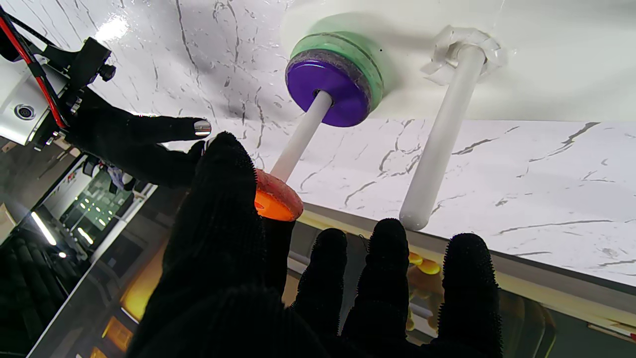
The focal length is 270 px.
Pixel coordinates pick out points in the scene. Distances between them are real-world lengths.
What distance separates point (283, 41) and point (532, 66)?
5.14 inches

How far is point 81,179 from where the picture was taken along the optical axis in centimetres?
456.1

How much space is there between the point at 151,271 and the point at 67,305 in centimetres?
42.6

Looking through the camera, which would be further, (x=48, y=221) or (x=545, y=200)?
(x=48, y=221)

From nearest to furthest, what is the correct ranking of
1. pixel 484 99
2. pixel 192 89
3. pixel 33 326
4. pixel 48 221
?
pixel 484 99, pixel 192 89, pixel 33 326, pixel 48 221

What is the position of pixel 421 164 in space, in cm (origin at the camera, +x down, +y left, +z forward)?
(-0.9, -4.2, 10.1)

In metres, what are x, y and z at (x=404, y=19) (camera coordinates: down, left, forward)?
(-0.076, -0.044, 0.123)

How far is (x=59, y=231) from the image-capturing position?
13.802 feet

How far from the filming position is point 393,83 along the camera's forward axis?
156mm

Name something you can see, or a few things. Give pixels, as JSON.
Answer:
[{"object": "green ring", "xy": [355, 45]}, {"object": "purple ring", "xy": [332, 90]}]

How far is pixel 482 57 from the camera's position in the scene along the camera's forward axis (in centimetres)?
11.8

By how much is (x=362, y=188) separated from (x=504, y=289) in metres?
0.38

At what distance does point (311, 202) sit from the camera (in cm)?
53.9

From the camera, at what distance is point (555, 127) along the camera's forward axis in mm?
168

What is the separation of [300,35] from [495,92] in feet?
0.35

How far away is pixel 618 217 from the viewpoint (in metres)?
0.20

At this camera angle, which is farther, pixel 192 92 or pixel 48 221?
pixel 48 221

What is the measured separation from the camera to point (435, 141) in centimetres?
10.3
